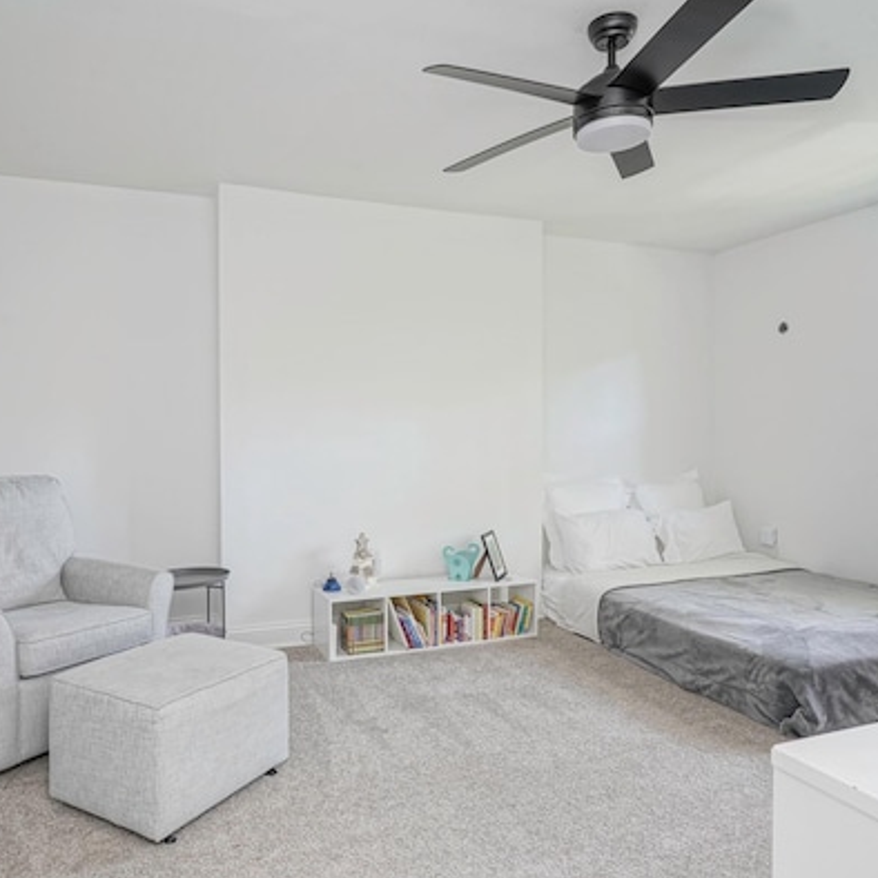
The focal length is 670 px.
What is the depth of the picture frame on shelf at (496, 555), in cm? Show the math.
Endpoints: (485, 531), (502, 580)
Real span ≈ 29.5 cm
Span in the image = √((502 − 485)² + (580 − 531)²) = 52 px
Distance = focal length × real span ÷ span in the image = 670 × 29.5 ÷ 52 = 380.1 cm
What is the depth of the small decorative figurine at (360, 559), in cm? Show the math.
Endpoints: (362, 532), (362, 592)
Real span ≈ 31.8 cm
Span in the image = 592 − 532 = 60 px
Distance = focal length × real span ÷ span in the image = 670 × 31.8 ÷ 60 = 355.1 cm
